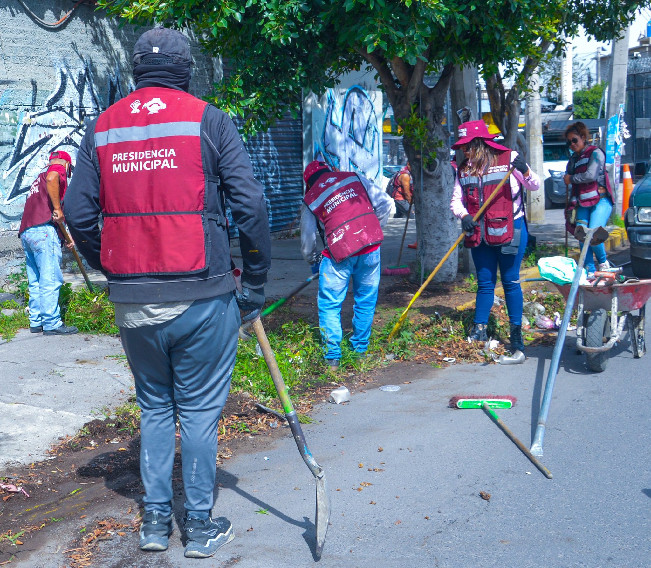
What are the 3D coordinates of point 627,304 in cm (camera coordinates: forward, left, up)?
(544, -241, -16)

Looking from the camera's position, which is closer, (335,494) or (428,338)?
(335,494)

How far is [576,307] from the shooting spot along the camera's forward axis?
604 centimetres

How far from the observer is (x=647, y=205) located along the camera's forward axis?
8.80 metres

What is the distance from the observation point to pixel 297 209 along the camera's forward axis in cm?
1286

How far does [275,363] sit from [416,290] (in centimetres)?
525

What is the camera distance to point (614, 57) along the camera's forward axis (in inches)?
522

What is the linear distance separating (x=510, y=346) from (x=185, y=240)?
3957 millimetres

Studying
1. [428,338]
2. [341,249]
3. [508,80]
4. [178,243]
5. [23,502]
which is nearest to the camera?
[178,243]

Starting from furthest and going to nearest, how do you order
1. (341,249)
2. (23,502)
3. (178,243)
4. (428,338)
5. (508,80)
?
(508,80) → (428,338) → (341,249) → (23,502) → (178,243)

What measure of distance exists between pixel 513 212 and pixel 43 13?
6.45 meters

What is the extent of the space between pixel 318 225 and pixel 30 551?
10.8 ft

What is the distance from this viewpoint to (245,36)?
235 inches

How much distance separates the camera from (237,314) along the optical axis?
3072mm

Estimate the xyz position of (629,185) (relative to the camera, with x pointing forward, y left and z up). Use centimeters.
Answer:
(1390, -619, 200)

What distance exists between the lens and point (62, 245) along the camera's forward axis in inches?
268

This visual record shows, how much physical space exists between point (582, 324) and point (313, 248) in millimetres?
2255

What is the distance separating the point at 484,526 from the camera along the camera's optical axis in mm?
3203

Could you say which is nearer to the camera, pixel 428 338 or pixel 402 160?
pixel 428 338

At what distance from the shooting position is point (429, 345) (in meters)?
6.36

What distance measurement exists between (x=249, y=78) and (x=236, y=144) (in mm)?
3380

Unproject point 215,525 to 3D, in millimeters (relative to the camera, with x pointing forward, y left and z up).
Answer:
(3055, 492, -1083)
